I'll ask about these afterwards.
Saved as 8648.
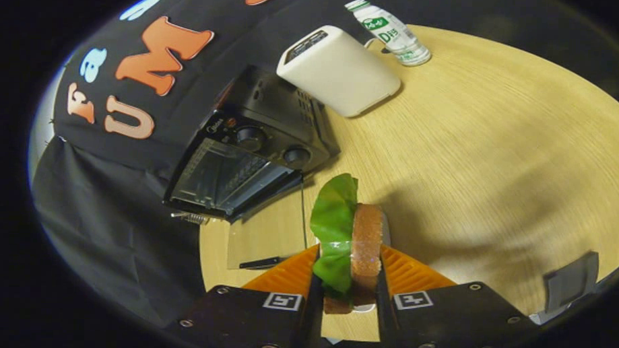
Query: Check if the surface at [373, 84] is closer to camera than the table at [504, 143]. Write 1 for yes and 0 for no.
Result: 0
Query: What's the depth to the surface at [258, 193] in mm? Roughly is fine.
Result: 411 millimetres
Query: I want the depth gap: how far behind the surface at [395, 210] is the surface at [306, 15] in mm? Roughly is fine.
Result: 249 millimetres
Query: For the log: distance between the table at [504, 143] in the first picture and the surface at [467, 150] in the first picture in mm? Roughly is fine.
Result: 43 millimetres
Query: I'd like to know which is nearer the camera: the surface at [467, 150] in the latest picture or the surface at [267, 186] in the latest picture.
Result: the surface at [467, 150] in the latest picture
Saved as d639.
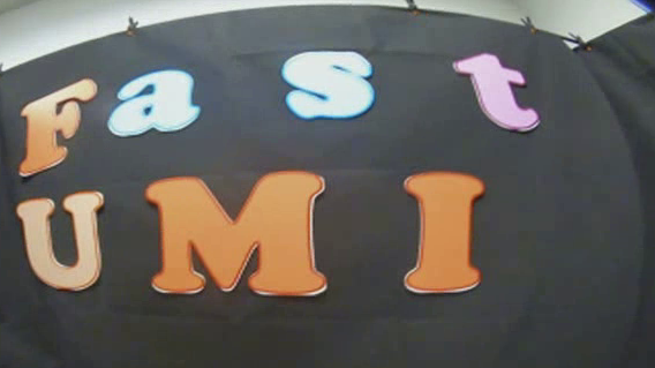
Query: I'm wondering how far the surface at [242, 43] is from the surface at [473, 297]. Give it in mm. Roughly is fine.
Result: 820 millimetres
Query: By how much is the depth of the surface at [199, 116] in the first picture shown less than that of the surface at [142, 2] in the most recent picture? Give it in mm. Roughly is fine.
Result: 133 millimetres
